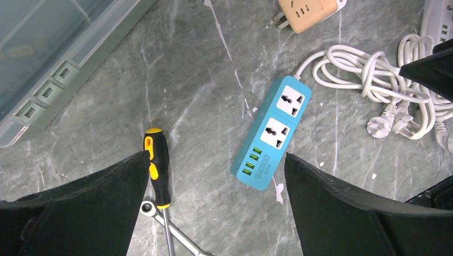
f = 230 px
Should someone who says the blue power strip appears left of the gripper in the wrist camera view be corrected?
yes
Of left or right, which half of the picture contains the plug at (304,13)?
right
